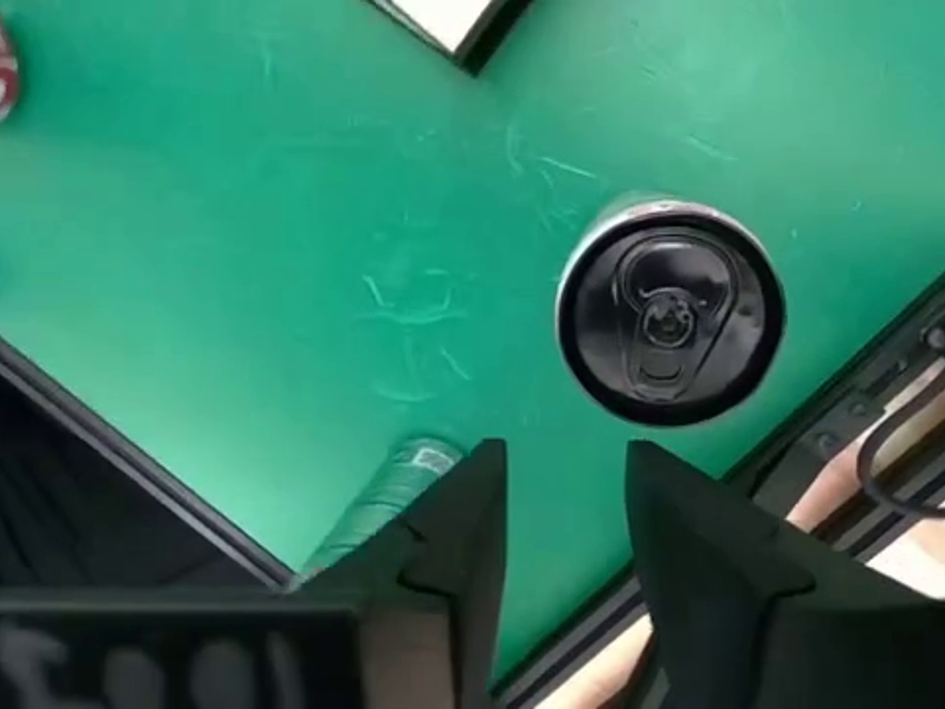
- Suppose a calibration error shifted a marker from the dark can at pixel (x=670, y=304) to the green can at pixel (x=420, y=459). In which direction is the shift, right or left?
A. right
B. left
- B
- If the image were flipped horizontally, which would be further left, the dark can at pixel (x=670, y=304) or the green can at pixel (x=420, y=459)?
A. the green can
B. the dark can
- B
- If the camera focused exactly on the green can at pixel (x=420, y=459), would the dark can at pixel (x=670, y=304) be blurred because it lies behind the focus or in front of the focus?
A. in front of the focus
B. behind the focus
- A
